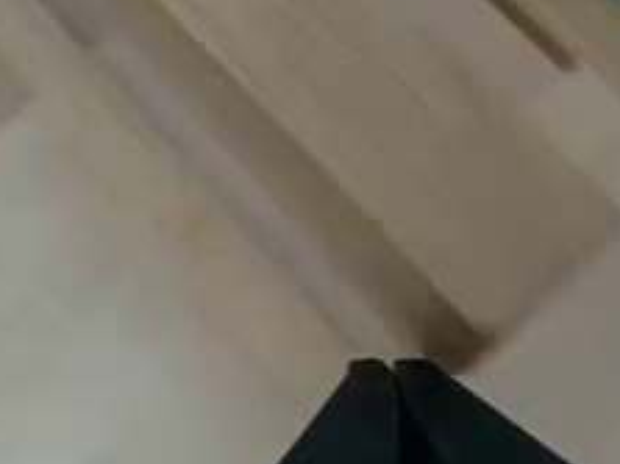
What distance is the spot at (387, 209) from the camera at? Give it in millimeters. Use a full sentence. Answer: From the lens, the spot at (387, 209) is about 98 mm away.
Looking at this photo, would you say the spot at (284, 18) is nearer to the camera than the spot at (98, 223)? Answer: yes
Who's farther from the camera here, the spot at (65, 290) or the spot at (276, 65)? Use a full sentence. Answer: Comparing the spot at (276, 65) and the spot at (65, 290), the more distant object is the spot at (65, 290).
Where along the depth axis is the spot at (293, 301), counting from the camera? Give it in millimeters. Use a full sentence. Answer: Along the camera's viewing axis, the spot at (293, 301) is 262 mm out.
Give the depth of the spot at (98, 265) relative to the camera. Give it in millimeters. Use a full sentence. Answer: In this image, the depth of the spot at (98, 265) is roughly 263 mm.
